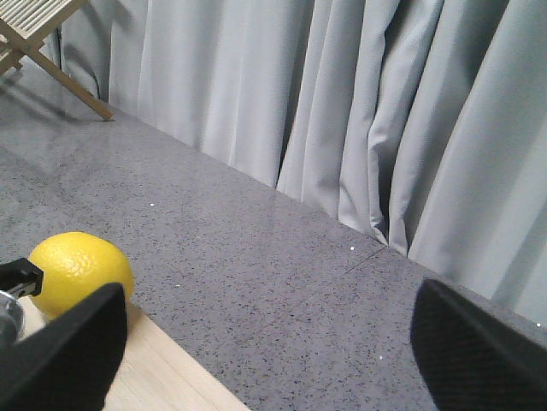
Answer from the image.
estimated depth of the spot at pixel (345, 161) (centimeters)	57
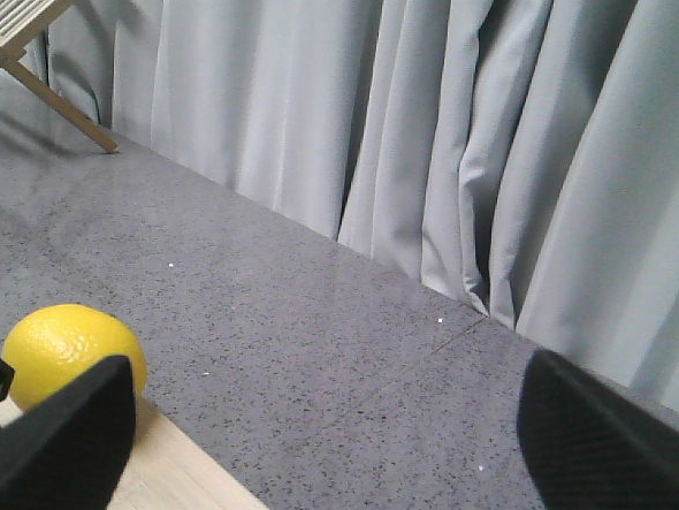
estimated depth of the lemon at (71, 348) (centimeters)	30
